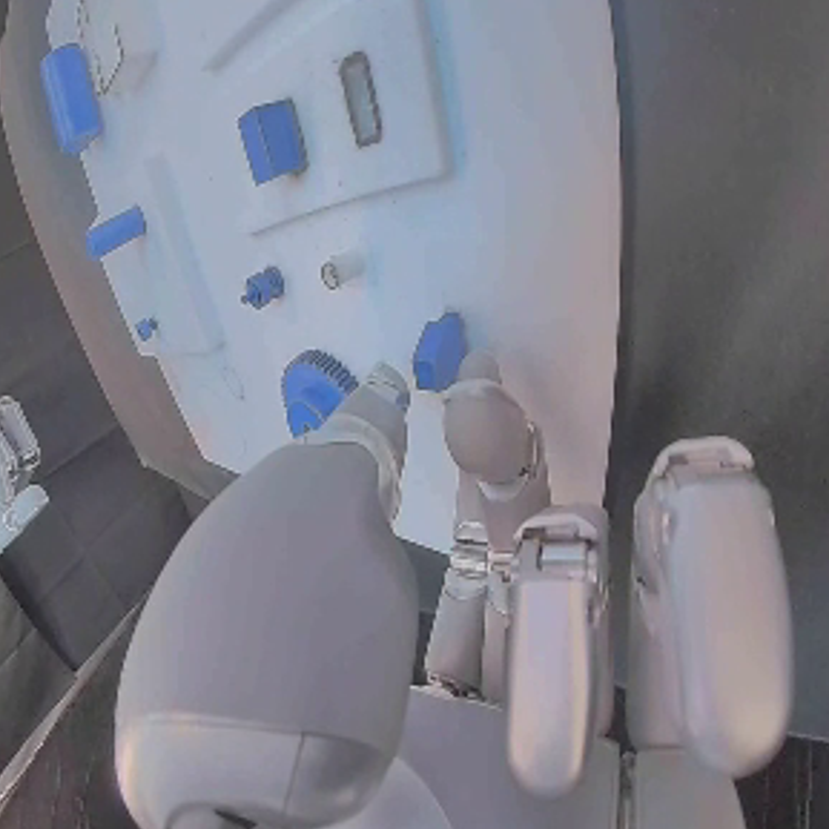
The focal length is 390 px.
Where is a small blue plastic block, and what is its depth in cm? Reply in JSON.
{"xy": [271, 136], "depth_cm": 11.4}
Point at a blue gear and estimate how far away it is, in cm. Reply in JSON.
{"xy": [314, 382], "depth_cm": 19.8}
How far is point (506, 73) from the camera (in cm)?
8.7
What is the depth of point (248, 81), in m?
0.12
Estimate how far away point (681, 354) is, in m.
0.11
